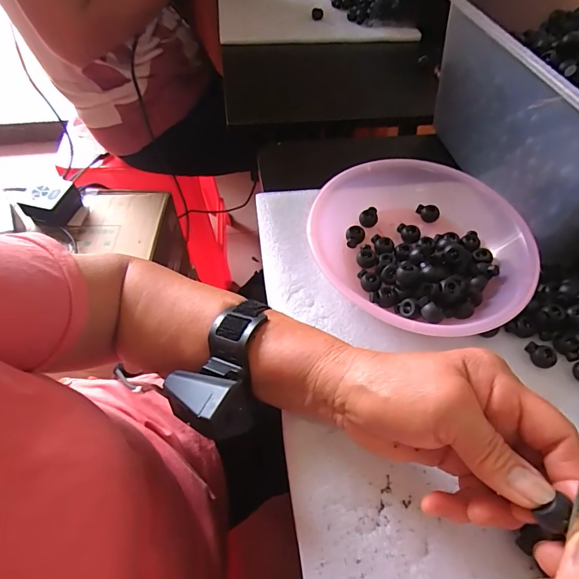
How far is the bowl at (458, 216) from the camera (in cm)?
35.1
